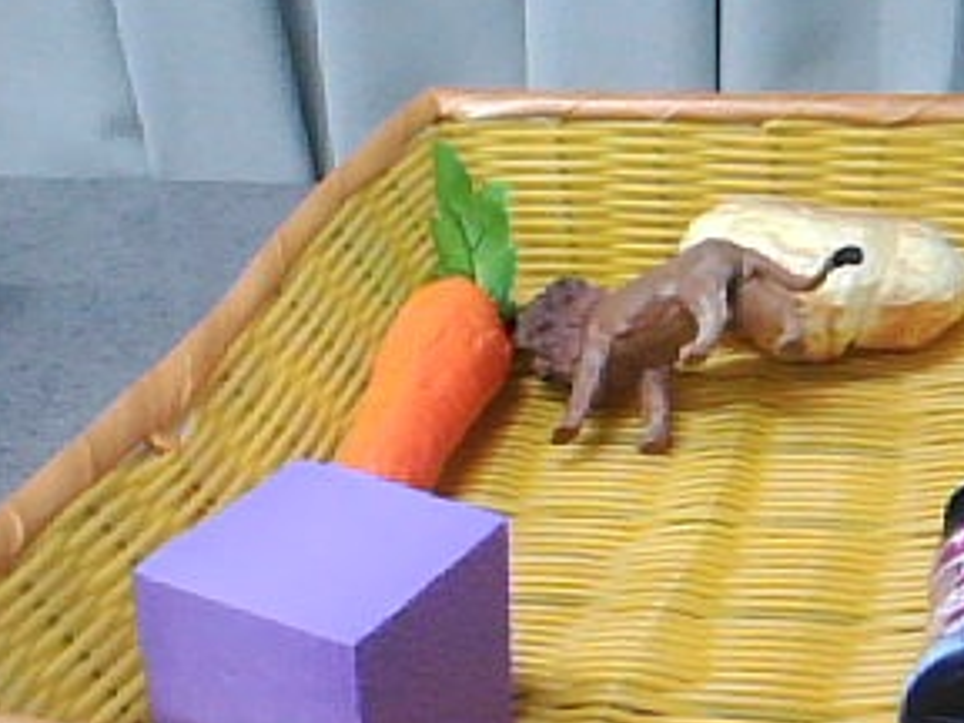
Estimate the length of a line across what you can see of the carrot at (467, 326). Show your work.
Real span ≈ 3.6 cm
Edges: (402, 306), (510, 340)
Span in the image = sqrt((510 - 402)^2 + (340 - 306)^2) = 113 px
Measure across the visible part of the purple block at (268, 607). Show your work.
Real span ≈ 8.2 cm
Edges: (137, 601), (508, 620)
Span in the image = sqrt((508 - 137)^2 + (620 - 601)^2) = 371 px
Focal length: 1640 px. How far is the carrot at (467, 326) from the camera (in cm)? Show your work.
Distance = focal length * real span / span in the image = 1640 * 3.6 / 113 = 52.2 cm
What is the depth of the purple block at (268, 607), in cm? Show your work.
Distance = focal length * real span / span in the image = 1640 * 8.2 / 371 = 36.2 cm
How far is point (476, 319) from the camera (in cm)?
52.4
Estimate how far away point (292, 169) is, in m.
0.795
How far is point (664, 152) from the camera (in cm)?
60.1
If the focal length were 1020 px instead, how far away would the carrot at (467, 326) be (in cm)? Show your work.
Distance = focal length * real span / span in the image = 1020 * 3.6 / 113 = 32.5 cm
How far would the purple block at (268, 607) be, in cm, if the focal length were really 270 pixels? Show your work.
Distance = focal length * real span / span in the image = 270 * 8.2 / 371 = 6.0 cm
